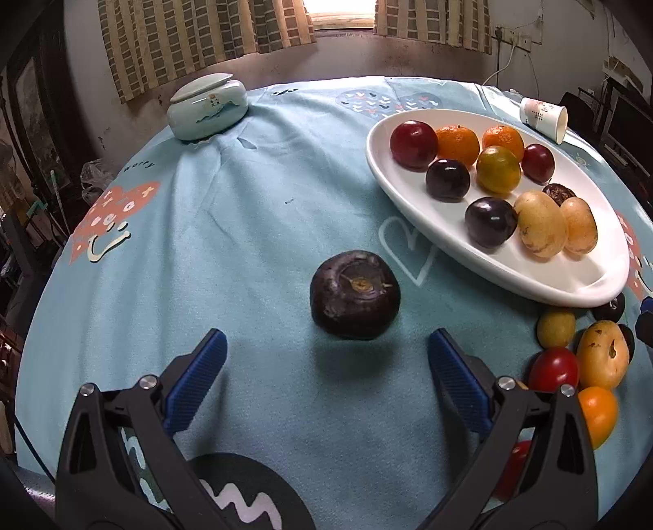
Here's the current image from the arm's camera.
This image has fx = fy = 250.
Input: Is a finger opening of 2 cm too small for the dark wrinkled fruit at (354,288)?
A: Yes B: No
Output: A: Yes
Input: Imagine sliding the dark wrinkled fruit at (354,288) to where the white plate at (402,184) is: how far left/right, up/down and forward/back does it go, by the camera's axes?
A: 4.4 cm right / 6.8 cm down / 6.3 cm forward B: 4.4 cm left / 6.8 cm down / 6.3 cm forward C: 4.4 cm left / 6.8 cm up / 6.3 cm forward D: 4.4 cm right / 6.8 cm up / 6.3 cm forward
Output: D: 4.4 cm right / 6.8 cm up / 6.3 cm forward
